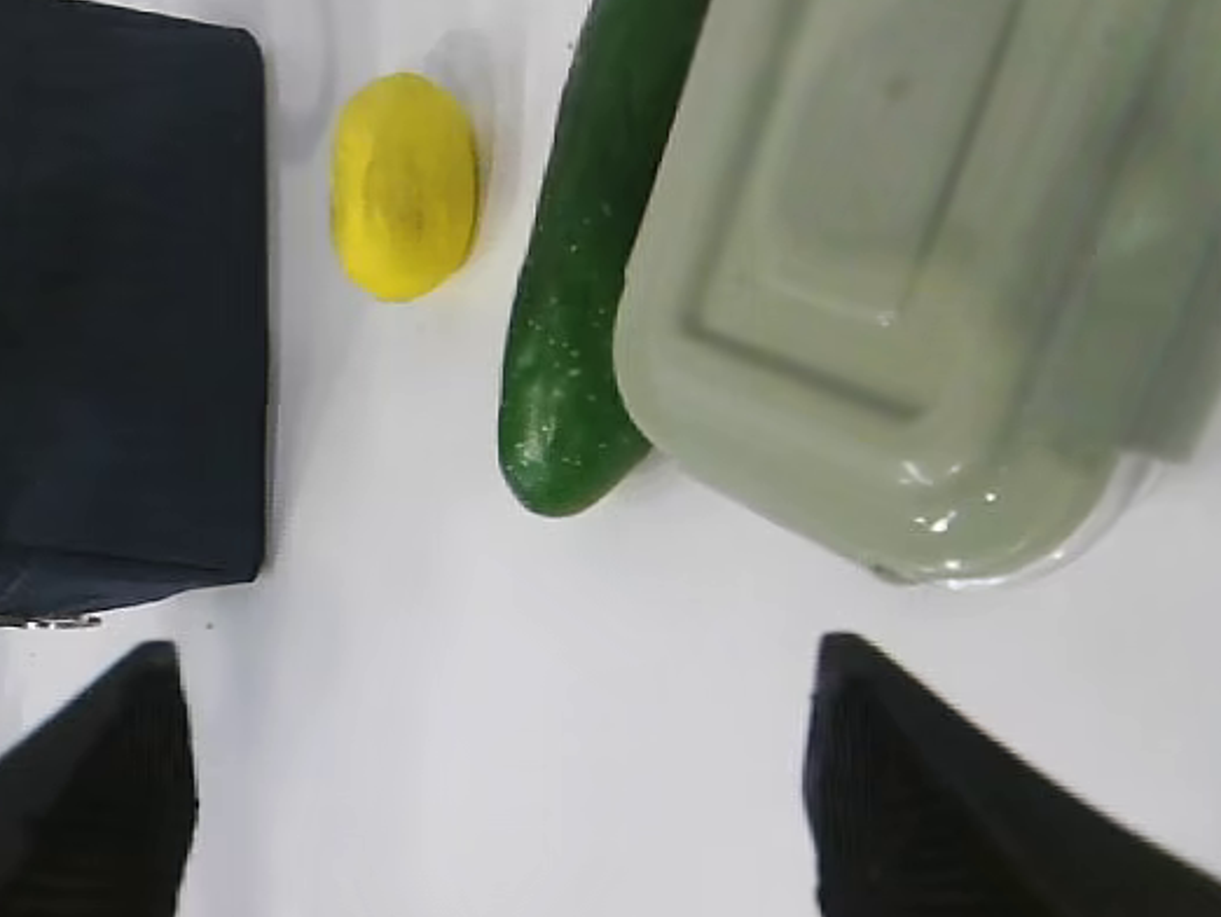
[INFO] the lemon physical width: 1.7 inches
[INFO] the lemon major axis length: 2.7 inches
